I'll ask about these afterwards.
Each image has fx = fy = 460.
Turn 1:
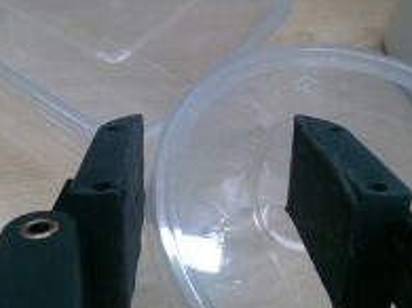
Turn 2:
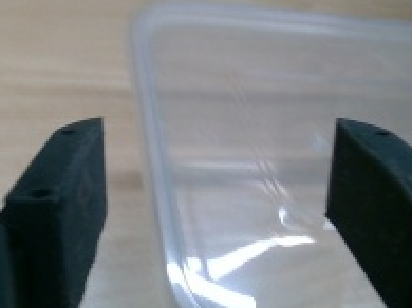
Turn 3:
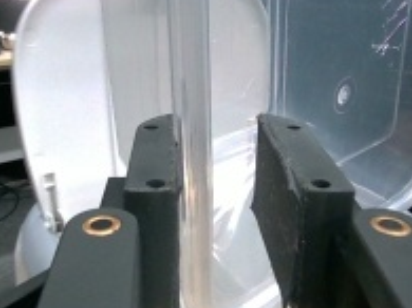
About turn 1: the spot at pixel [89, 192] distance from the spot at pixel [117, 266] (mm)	13
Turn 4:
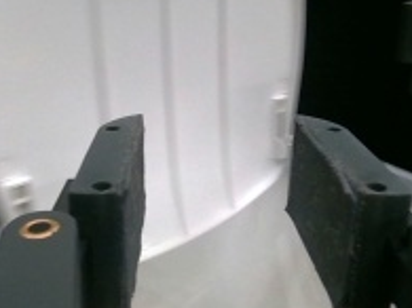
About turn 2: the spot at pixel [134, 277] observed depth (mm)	155
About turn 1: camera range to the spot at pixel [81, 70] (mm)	221
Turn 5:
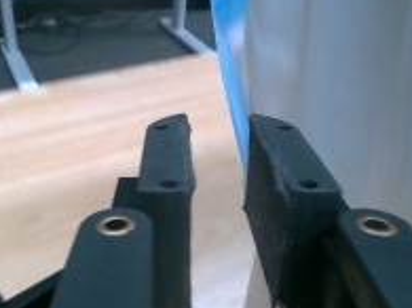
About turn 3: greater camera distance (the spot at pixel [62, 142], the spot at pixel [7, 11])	spot at pixel [7, 11]
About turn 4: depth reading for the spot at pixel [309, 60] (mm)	1573
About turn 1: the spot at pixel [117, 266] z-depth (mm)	76
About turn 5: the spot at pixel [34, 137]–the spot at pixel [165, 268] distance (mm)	326
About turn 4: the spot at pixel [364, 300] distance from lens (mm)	82
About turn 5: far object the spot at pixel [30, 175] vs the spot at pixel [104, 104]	spot at pixel [104, 104]
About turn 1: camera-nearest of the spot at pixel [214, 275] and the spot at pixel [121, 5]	spot at pixel [214, 275]
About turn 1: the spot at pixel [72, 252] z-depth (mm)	63
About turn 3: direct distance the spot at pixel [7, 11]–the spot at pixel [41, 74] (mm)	1791
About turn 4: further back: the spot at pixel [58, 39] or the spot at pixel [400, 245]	spot at pixel [58, 39]
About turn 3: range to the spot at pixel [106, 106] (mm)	239
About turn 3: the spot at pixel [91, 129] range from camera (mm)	236
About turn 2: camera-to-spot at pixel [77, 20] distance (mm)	237
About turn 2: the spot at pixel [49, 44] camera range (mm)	219
